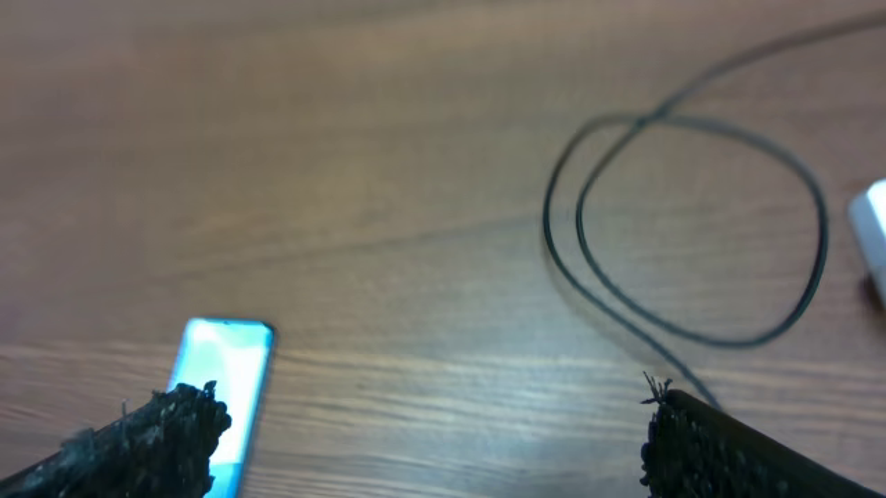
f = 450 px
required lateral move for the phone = Left
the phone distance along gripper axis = 21.7 cm
